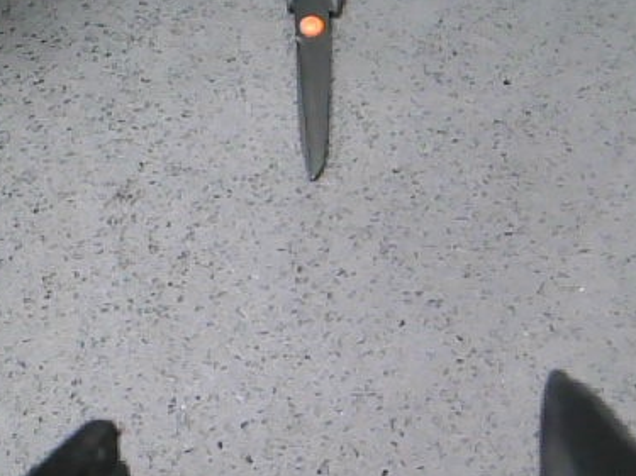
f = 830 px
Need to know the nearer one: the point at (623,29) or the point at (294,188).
the point at (294,188)

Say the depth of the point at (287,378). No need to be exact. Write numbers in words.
twenty-seven centimetres

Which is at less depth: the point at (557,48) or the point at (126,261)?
the point at (126,261)

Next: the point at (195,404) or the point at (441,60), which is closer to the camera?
the point at (195,404)

